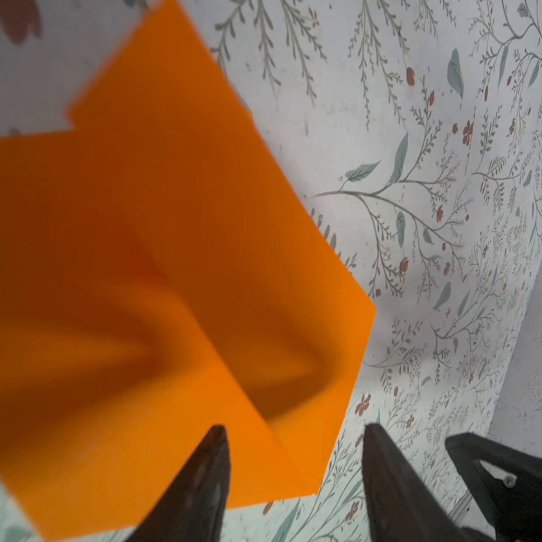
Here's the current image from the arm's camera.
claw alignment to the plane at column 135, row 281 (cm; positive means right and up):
-4.8, 4.3
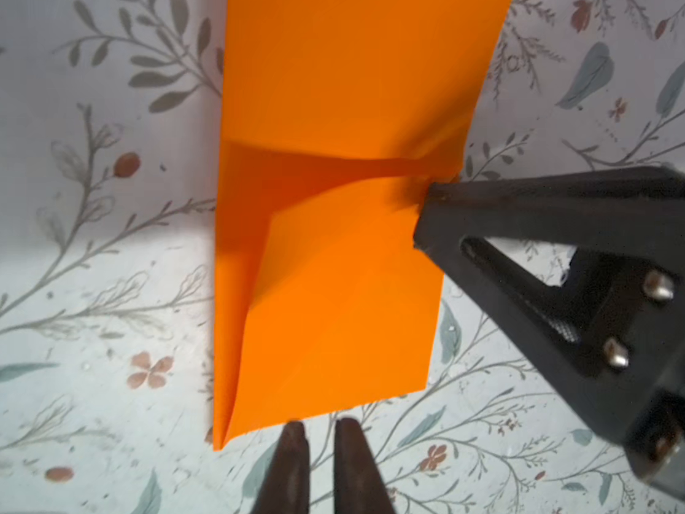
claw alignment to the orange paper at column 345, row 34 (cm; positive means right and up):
0.8, 7.5
